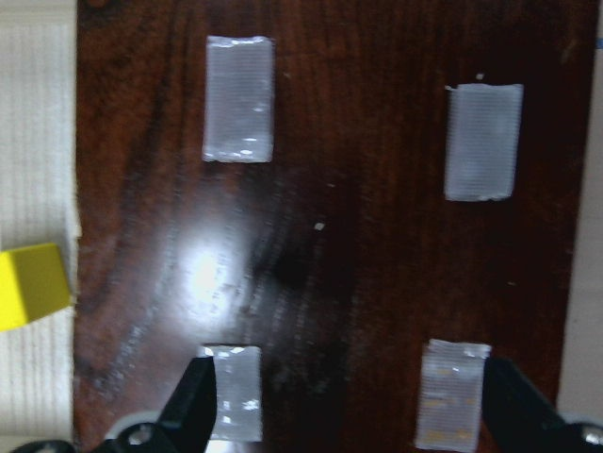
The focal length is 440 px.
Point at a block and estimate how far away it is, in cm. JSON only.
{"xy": [34, 288], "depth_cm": 27.9}
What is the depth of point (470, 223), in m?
0.219
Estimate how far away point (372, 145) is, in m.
0.217
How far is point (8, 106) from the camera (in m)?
0.291
